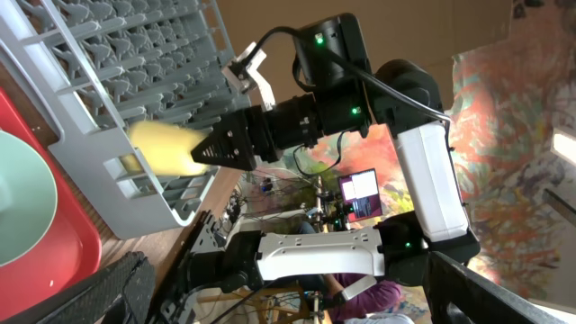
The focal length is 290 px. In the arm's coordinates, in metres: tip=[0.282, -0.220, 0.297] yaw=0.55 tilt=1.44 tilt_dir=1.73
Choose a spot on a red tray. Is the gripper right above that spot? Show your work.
Red tray: pixel (60, 261)
Where the gripper would land: left of the picture
Gap right in the picture ≈ 0.132 m
Gap up in the picture ≈ 0.088 m
Picture right, in the arm's axes = (cos(yaw), sin(yaw)) = (cos(0.55), sin(0.55)) = (0.853, 0.523)
Picture up, in the arm's axes = (-sin(yaw), cos(yaw)) = (-0.523, 0.853)
Move = gap right × picture right + gap up × picture up = 0.132 × (0.853, 0.523) + 0.088 × (-0.523, 0.853) = (0.067, 0.144) m
Target = tip + move = (0.282, -0.220) + (0.067, 0.144) = (0.349, -0.076) m
Length of the move = √(0.067² + 0.144²) = 0.159 m
Lined up (within 0.02 m)? 0.159 ≥ 0.02, so no
